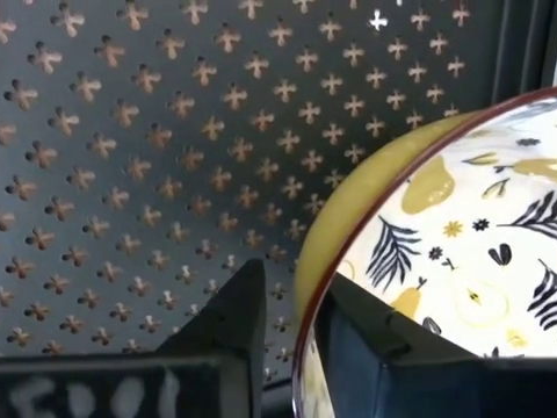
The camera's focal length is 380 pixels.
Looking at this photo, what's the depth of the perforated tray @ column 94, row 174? 11.0cm
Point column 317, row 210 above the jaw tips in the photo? yes
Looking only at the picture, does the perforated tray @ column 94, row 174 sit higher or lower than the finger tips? higher
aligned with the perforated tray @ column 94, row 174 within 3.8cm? no
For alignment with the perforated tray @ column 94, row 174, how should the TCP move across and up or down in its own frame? left 5.8cm / up 2.8cm
